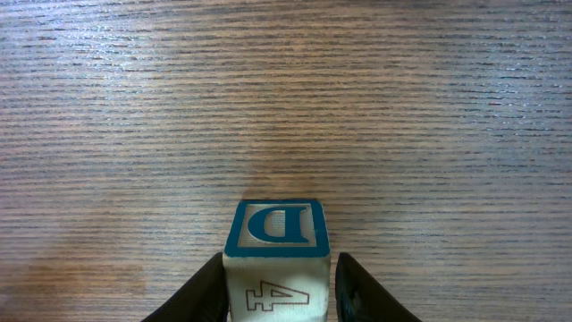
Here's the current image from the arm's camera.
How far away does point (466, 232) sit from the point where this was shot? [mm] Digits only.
107
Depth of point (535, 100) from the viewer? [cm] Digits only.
8.8
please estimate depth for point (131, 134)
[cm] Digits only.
9.6
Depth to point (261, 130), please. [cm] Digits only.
9.4
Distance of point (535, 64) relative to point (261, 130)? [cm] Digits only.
8.4
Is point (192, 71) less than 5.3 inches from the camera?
yes
